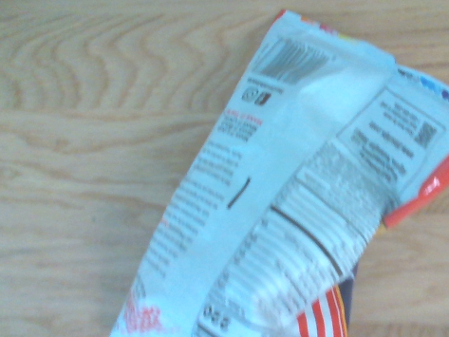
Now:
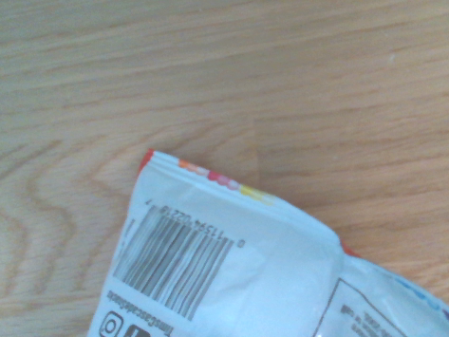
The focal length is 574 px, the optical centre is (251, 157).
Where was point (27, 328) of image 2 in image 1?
[128, 131]
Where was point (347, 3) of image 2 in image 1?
out of view
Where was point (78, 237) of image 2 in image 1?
[167, 79]
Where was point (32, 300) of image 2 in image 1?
[134, 114]
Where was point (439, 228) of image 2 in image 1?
hidden
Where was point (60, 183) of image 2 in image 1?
[159, 44]
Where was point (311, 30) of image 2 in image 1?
out of view
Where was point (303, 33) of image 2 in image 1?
out of view
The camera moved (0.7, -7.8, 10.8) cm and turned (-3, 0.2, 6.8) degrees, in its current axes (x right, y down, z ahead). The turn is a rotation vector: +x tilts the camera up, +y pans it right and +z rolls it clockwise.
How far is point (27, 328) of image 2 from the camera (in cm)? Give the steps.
In image 1: (128, 131)
Lens distortion: small
Without the rotation = (128, 131) rotated by (3, -0.2, -6.8) degrees = (122, 116)
Shift in y = 116 - 328 = -212 px
Pixels from centre = 116 - 157 = -41 px
Depth = (focal length * move down - pixels from centre * move ahead) / shift = (574 * (-7.8) - (-41) * 10.8) / (-212) = (-4477.2 - (-442.8)) / (-212) = -4034.4 / (-212) = 19.0 cm
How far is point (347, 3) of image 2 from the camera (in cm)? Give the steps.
In image 1: out of view, so can't triangulate
Depth by eye ≈ 18.9 cm
